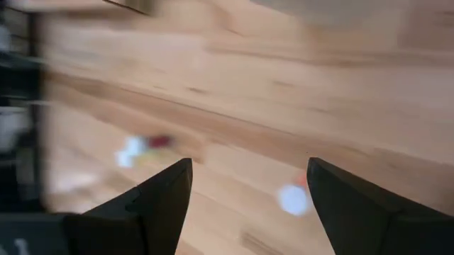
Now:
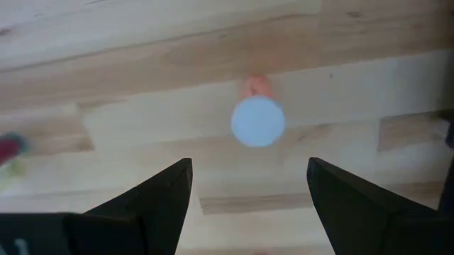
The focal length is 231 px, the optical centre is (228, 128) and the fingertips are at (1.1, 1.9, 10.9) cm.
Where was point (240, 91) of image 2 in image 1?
[299, 176]
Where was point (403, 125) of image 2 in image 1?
out of view
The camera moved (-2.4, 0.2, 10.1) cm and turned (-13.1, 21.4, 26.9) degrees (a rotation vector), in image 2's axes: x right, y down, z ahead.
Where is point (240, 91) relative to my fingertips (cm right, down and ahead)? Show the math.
Same point in image 1: (299, 176)
Lens distortion: small
Corrected for the turn = (299, 176) rotated by (13.1, -21.4, -26.9) degrees = (214, 107)
Shift in x = 214 − 240 = -26 px
Pixels from centre = 214 − 228 = -14 px
Depth = (focal length × move right − pixels from centre × move ahead) / shift = (231 × (-2.4) − (-14) × 10.1) / (-26) = (-554.4 − (-141.4)) / (-26) = -413 / (-26) = 15.9 cm
Right of the camera = (x − centre x) × depth / focal length = (240 − 228) × 15.9 / 231 = 0.8 cm
Down from the camera = (y − centre y) × depth / focal length = (91 − 128) × 15.9 / 231 = -2.5 cm
From the fingertips = (right, down, depth) − fingertips = (0.8, -2.5, 15.9) − (1.1, 1.9, 10.9) = (-0.3, -4.4, 5.0) cm
Between the fingers? no
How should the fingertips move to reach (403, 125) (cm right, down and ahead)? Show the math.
Same point in image 1: out of view, so can't triangulate
Estimated depth ≈ 16.5 cm
Right of the camera ≈ 12.7 cm
Down from the camera ≈ -0.2 cm
From the fingertips = (right, down, depth) − fingertips = (12.7, -0.2, 16.5) − (1.1, 1.9, 10.9) = (11.6, -2.1, 5.6) cm
Between the fingers? no
